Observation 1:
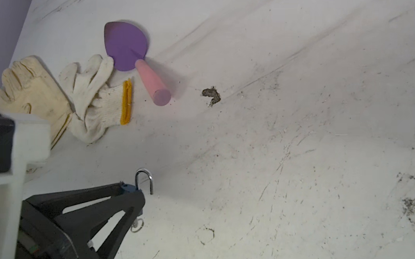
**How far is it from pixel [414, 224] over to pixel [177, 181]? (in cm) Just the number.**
26.2

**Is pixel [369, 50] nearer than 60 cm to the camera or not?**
yes

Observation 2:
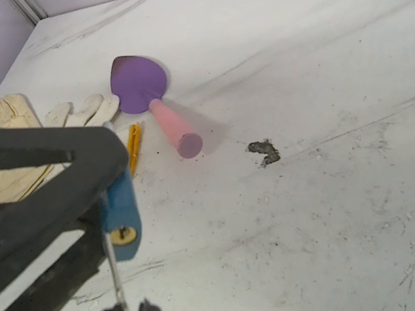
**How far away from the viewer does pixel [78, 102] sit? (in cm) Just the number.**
50.7

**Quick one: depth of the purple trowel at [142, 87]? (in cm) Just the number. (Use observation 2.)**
45.5

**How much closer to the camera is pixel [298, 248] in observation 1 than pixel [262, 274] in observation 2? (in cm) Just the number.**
4.4

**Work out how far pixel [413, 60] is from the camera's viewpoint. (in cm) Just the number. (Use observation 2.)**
35.1

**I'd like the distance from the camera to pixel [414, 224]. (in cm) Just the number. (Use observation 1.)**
22.3

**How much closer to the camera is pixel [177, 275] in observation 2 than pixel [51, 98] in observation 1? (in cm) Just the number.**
18.8

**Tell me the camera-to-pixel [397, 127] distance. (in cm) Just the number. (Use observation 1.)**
25.0

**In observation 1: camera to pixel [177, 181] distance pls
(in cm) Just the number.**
35.0

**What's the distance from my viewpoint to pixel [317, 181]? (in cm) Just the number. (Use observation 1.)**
27.1

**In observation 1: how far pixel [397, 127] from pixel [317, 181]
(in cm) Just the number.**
9.4

